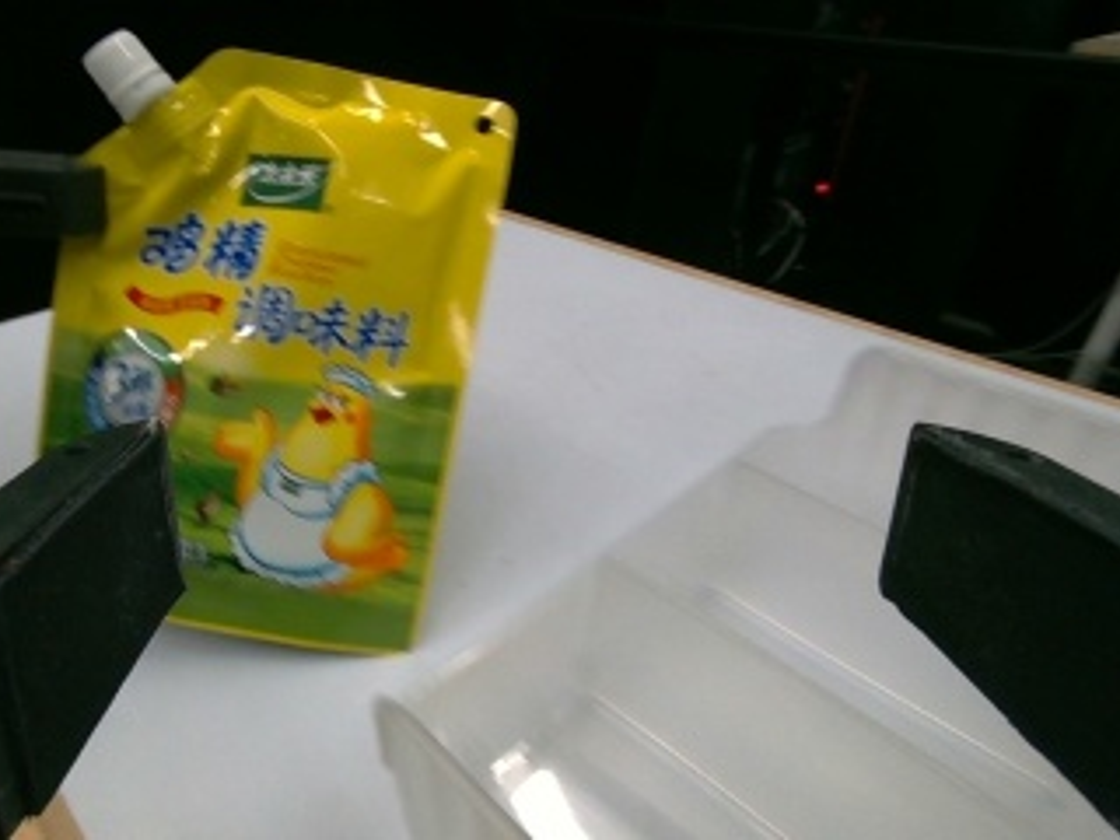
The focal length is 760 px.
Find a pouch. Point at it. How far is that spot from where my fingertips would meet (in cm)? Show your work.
Where the fingertips would meet: at (520, 464), depth ≈ 11.2 cm
Pouch: at (281, 351), depth ≈ 25.5 cm
Forward = object depth − fingertip depth = 25.5 − 11.2 = 14.3 cm
Right of the fingertips ≈ -6.9 cm
Down from the fingertips ≈ -2.9 cm
Straight-line distance = √(forward² + right² + down²) = √(14.3² + (-6.9)² + (-2.9)²) = 16.1 cm
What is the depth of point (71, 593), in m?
0.070
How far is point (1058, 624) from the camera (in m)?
0.070
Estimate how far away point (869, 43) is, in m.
0.990
